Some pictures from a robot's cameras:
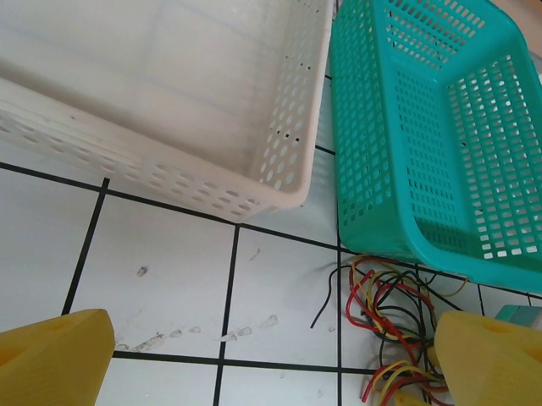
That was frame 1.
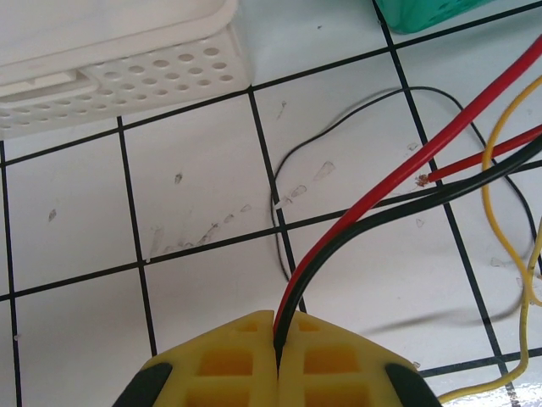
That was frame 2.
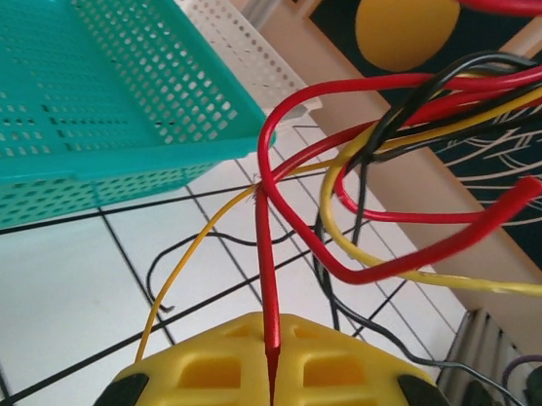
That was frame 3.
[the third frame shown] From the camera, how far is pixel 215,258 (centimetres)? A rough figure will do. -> 35cm.
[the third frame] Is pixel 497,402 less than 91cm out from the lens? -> Yes.
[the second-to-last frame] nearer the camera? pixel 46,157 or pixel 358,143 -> Pixel 358,143.
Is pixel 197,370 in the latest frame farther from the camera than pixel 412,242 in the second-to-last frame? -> No.
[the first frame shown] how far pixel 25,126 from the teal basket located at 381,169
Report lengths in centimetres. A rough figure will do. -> 23cm.
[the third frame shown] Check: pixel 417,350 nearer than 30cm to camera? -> No.
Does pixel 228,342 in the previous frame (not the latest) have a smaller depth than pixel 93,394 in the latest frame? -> Yes.
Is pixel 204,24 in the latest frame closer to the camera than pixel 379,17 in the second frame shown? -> No.
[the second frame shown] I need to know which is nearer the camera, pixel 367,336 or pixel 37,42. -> Pixel 367,336.
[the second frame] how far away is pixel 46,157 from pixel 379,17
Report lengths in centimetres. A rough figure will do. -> 26cm.
